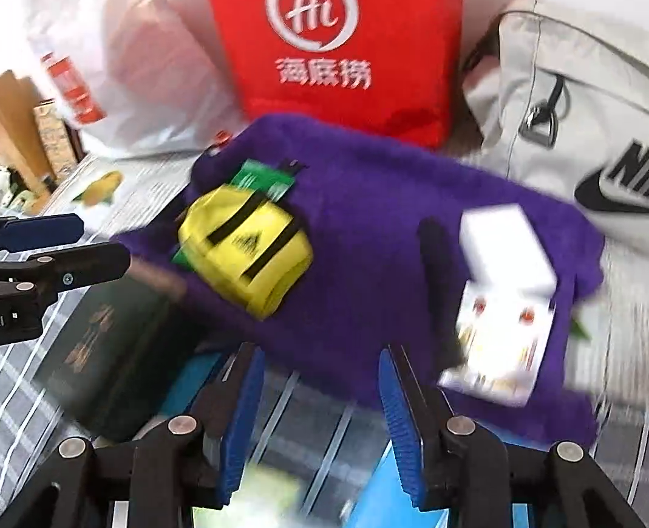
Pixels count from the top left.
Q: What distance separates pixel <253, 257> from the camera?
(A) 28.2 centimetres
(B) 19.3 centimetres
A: A
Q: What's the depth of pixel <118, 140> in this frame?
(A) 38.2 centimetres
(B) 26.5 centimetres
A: A
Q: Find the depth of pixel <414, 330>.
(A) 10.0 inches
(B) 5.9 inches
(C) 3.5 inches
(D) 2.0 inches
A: A
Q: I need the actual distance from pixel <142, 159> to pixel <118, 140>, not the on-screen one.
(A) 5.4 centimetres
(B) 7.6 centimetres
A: A
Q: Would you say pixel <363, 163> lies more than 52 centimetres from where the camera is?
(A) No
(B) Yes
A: A
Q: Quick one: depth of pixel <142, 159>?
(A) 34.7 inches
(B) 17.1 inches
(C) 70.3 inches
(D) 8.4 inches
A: B
